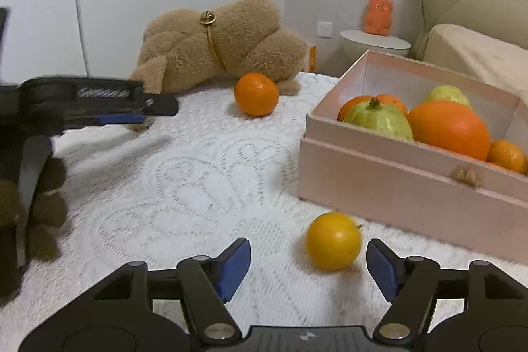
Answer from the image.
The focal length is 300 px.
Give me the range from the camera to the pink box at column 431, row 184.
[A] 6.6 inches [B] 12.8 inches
A

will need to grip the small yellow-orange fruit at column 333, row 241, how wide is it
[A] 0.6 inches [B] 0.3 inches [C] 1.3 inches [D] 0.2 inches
C

